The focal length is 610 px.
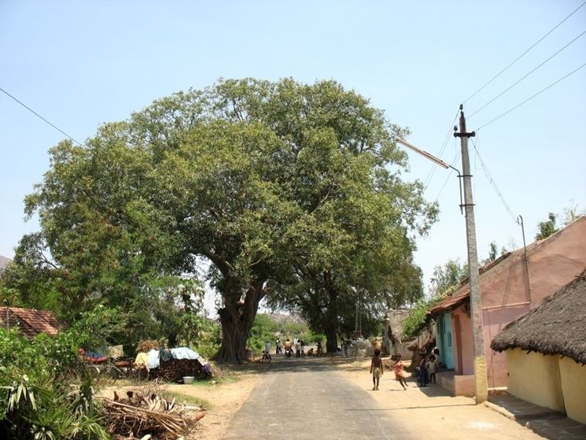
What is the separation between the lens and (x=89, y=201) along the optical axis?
3027 centimetres

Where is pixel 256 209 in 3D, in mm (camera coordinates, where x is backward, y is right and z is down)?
(-29703, -1759, -497)

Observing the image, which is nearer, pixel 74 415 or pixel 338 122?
pixel 74 415

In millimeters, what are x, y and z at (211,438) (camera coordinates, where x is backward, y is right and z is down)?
(-12539, -1679, 4472)

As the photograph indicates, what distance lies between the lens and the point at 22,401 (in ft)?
32.4

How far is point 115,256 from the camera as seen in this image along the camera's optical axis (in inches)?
1017

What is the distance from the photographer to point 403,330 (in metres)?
34.9

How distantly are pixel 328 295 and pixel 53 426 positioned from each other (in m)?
43.2

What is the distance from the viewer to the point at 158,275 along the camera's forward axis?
1096 inches

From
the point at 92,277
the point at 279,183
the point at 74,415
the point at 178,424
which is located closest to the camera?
the point at 74,415

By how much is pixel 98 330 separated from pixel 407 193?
64.7 ft

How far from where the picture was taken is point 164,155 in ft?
110

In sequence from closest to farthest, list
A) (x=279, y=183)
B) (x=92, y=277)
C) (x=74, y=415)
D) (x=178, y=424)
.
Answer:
(x=74, y=415), (x=178, y=424), (x=92, y=277), (x=279, y=183)

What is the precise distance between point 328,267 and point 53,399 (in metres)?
20.0

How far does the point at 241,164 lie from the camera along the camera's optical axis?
28.7 metres

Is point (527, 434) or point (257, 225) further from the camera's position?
point (257, 225)

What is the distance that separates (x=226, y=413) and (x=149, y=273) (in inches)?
464

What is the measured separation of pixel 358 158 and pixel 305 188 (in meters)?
3.10

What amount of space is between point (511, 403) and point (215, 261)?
20.9 meters

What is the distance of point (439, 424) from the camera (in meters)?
13.3

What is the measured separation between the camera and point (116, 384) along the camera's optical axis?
830 inches

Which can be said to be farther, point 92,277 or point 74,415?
point 92,277

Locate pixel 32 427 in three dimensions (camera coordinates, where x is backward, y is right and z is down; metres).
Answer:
(-10.09, -4.30, 3.43)
